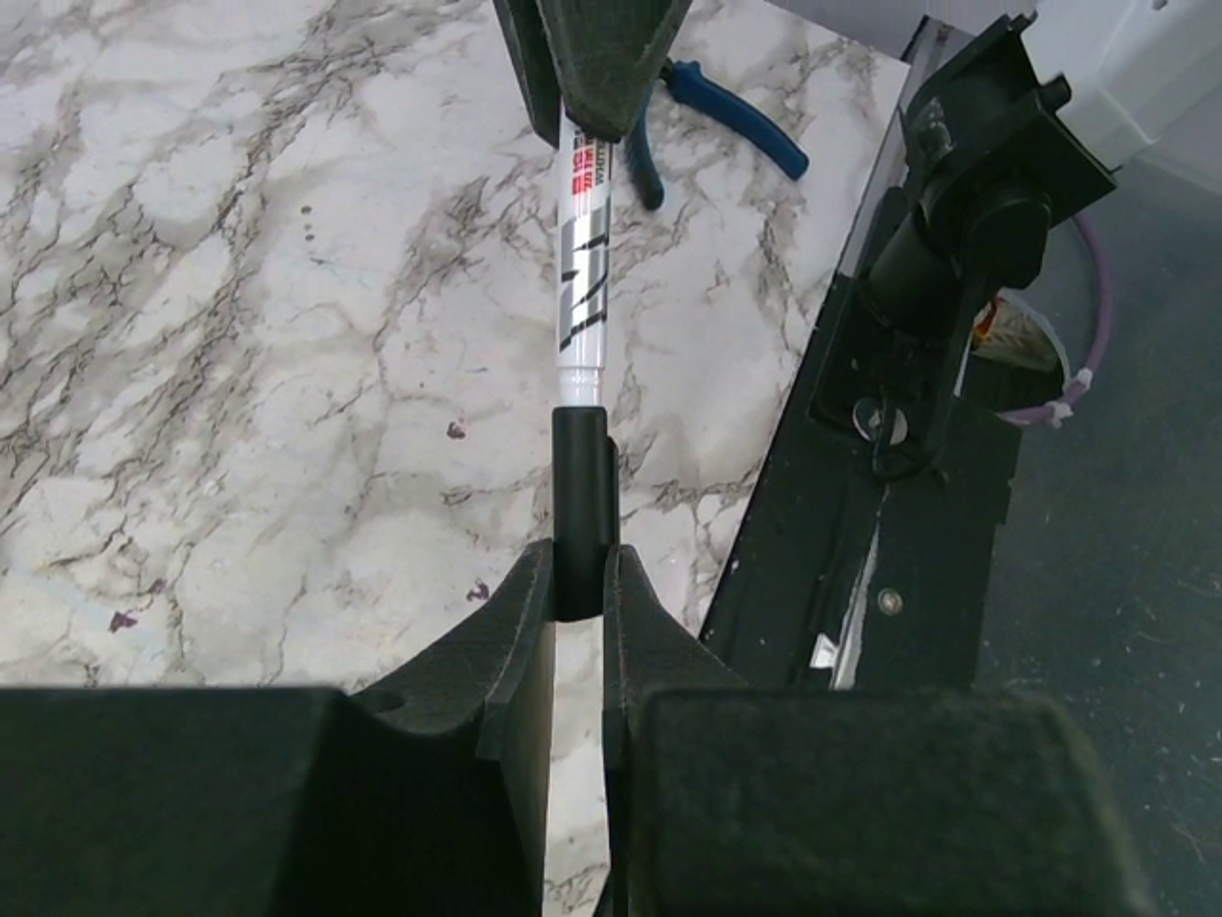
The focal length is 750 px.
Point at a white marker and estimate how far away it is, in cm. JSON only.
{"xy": [583, 262], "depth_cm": 14.2}
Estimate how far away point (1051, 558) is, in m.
0.376
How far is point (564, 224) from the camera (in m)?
0.143
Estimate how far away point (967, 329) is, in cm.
37.3
